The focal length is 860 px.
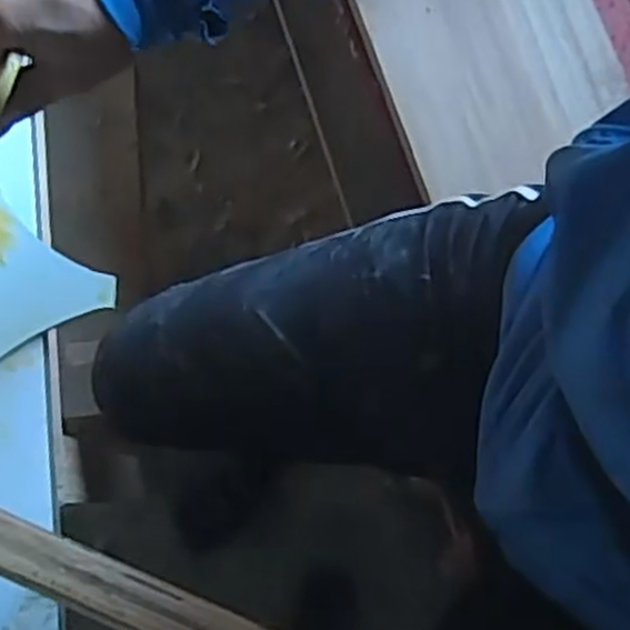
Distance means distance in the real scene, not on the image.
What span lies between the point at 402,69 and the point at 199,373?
0.972ft

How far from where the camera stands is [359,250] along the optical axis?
586 mm

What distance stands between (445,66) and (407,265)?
0.220 meters

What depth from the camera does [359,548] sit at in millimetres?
1204

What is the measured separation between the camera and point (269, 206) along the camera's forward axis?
140.5cm

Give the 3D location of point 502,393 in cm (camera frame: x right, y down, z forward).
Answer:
(10.3, 4.2, 47.9)

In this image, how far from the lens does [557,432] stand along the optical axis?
17.23 inches

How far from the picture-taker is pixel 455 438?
545 millimetres

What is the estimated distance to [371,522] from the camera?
3.991 ft

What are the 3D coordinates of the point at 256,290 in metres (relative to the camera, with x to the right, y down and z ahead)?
(-0.042, -0.019, 0.606)

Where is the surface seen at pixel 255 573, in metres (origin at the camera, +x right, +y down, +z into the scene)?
(-0.082, 0.343, 1.184)

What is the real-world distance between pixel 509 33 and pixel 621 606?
0.454m

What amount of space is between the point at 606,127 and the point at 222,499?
907 millimetres

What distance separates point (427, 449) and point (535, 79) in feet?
1.043

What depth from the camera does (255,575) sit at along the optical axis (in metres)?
1.183

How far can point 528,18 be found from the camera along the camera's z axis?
693 mm

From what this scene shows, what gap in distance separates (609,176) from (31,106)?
0.280 metres

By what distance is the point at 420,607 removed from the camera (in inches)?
46.09
